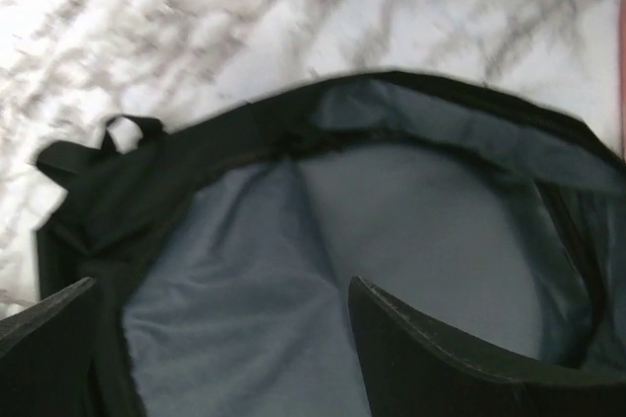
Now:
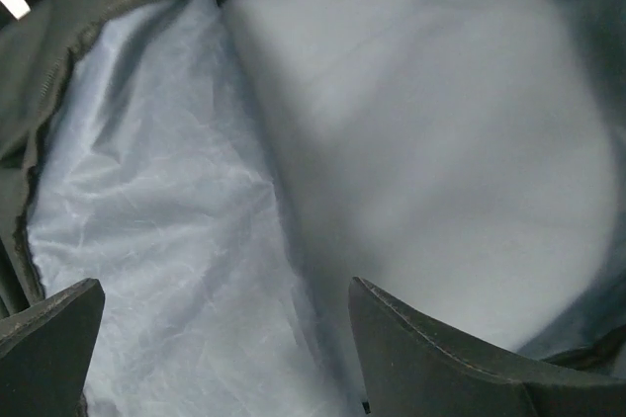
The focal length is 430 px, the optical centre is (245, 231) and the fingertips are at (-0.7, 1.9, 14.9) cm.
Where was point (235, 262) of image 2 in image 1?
[309, 343]
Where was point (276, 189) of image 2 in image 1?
[339, 291]
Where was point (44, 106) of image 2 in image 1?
[168, 217]
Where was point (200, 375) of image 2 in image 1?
out of view
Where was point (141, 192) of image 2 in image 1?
[241, 286]
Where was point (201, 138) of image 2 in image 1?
[289, 252]
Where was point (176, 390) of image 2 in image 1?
out of view
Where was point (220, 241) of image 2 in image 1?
[296, 327]
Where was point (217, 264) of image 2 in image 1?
[292, 344]
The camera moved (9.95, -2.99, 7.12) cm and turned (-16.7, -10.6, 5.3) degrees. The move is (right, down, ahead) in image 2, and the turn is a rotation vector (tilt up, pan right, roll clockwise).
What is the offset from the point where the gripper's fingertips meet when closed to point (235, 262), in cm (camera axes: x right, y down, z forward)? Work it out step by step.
Same point in image 1: (309, 343)
Lens distortion: small
With the camera's turn undone = (309, 343) rotated by (16.7, 10.6, -5.3) degrees = (395, 207)
Disparity in x = 395 - 235 = 160 px
Pixels from centre = 395 - 245 = 150 px
Depth = (focal length * move right - pixels from centre * move ahead) / disparity = (430 * 9.95 - 150 * 7.12) / 160 = (4278.5 - 1068) / 160 = 3210.5 / 160 = 20.1 cm
Right of the camera = (x - centre x) * depth / focal length = (235 - 245) * 20.1 / 430 = -0.5 cm
Down from the camera = (y - centre y) * depth / focal length = (262 - 231) * 20.1 / 430 = 1.4 cm
From the fingertips = (right, down, depth) - fingertips = (-0.5, 1.4, 20.1) - (-0.7, 1.9, 14.9) = (0.2, -0.5, 5.2) cm
Would closing now pinch that exact spot? no
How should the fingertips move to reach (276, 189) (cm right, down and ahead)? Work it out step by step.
Same point in image 1: (339, 291)
Lens distortion: small
With the camera's turn undone = (339, 291) rotated by (16.7, 10.6, -5.3) degrees = (428, 151)
Disparity in x = 428 - 276 = 152 px
Pixels from centre = 428 - 245 = 183 px
Depth = (focal length * move right - pixels from centre * move ahead) / disparity = (430 * 9.95 - 183 * 7.12) / 152 = (4278.5 - 1302.96) / 152 = 2975.54 / 152 = 19.6 cm
Right of the camera = (x - centre x) * depth / focal length = (276 - 245) * 19.6 / 430 = 1.4 cm
Down from the camera = (y - centre y) * depth / focal length = (189 - 231) * 19.6 / 430 = -1.9 cm
From the fingertips = (right, down, depth) - fingertips = (1.4, -1.9, 19.6) - (-0.7, 1.9, 14.9) = (2.1, -3.8, 4.7) cm
Would closing now pinch that exact spot? no
